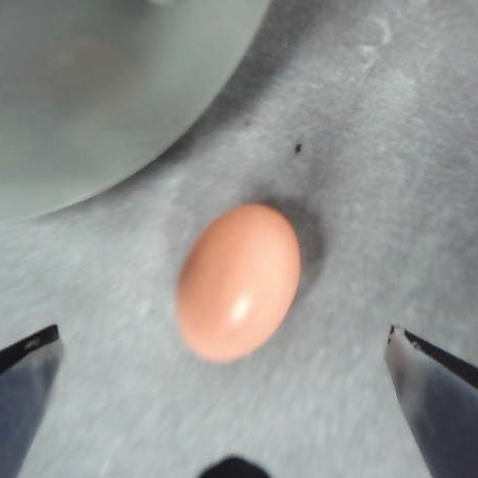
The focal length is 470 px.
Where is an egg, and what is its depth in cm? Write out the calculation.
Location: (237, 282)
Opposite edges: (200, 357), (274, 209)
Apparent size = √((274 − 200)² + (357 − 209)²) = 165 px
Actual size ≈ 6.1 cm
Distance from the camera = focal length × actual size ÷ apparent size = 470 × 6.1 ÷ 165 = 17.4 cm
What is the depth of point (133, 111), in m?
0.137
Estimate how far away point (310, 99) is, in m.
0.197
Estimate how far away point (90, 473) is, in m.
0.202
